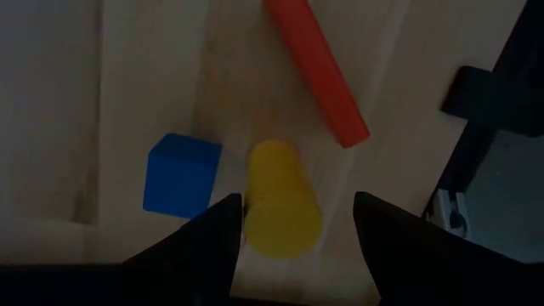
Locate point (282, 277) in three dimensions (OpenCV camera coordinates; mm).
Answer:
(6, 83, 186)

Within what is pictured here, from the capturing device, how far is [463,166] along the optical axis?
16.1cm

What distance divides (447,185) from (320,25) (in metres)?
0.121

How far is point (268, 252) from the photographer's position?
101 millimetres

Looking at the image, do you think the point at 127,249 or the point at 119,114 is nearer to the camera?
the point at 119,114

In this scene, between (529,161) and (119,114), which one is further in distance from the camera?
(529,161)

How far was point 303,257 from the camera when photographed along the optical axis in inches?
7.10

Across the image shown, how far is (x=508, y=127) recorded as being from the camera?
14.6 centimetres

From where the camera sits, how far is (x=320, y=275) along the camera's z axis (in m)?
0.188

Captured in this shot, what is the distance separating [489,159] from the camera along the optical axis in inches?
6.21

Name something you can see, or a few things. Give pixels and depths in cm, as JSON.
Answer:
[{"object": "yellow cylinder", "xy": [279, 200], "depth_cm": 9.5}]

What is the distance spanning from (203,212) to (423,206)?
146 millimetres

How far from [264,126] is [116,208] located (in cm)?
9.8

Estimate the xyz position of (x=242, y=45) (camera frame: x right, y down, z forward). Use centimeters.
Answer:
(-1.5, -5.2, 13.0)

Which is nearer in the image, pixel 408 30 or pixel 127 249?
pixel 408 30

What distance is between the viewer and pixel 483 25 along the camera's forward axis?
0.134 meters

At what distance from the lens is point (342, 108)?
0.119 m

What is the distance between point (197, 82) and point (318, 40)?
0.062 meters
